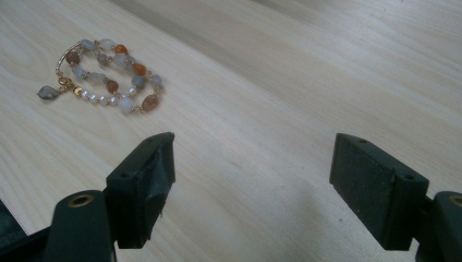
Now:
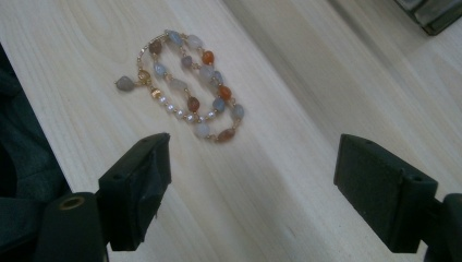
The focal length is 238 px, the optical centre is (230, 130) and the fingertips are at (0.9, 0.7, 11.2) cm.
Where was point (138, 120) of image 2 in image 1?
[67, 119]
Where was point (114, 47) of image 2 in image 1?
[36, 70]
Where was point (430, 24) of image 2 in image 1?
out of view
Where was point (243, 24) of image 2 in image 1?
[148, 20]
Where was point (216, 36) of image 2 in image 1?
[127, 36]
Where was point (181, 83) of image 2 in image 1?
[99, 74]
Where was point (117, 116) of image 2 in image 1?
[44, 122]
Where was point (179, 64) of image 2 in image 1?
[97, 65]
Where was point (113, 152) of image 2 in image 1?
[51, 160]
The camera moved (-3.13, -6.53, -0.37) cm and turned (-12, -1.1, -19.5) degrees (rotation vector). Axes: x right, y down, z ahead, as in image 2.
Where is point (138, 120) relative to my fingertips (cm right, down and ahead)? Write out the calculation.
Same point in image 1: (67, 119)
Lens distortion: small
With the camera's turn undone = (67, 119) rotated by (12, 1.1, 19.5) degrees = (87, 13)
Parallax in y = 13 − 120 = -107 px
Pixels from centre = 13 − 130 = -117 px
Depth = (focal length × move down − pixels from centre × move ahead) ÷ parallax = (238 × (-6.53) − (-117) × (-0.37)) ÷ (-107) = (-1554.14 − 43.29) ÷ (-107) = -1597.43 ÷ (-107) = 14.9 cm
Right of the camera = (x − centre x) × depth ÷ focal length = (138 − 230) × 14.9 ÷ 238 = -5.8 cm
Down from the camera = (y − centre y) × depth ÷ focal length = (120 − 130) × 14.9 ÷ 238 = -0.6 cm
Offset = (right, down, depth) − fingertips = (-5.8, -0.6, 14.9) − (0.9, 0.7, 11.2) = (-6.7, -1.3, 3.7) cm
Between the fingers? no
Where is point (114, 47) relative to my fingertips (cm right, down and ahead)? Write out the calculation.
Same point in image 1: (36, 70)
Lens distortion: small
With the camera's turn undone = (36, 70) rotated by (12, 1.1, 19.5) degrees = (65, -54)
Parallax in y = -54 − 47 = -101 px
Pixels from centre = -54 − 130 = -184 px
Depth = (focal length × move down − pixels from centre × move ahead) ÷ parallax = (238 × (-6.53) − (-184) × (-0.37)) ÷ (-101) = (-1554.14 − 68.08) ÷ (-101) = -1622.22 ÷ (-101) = 16.1 cm
Right of the camera = (x − centre x) × depth ÷ focal length = (114 − 230) × 16.1 ÷ 238 = -7.8 cm
Down from the camera = (y − centre y) × depth ÷ focal length = (47 − 130) × 16.1 ÷ 238 = -5.6 cm
Offset = (right, down, depth) − fingertips = (-7.8, -5.6, 16.1) − (0.9, 0.7, 11.2) = (-8.7, -6.3, 4.9) cm
Between the fingers? no
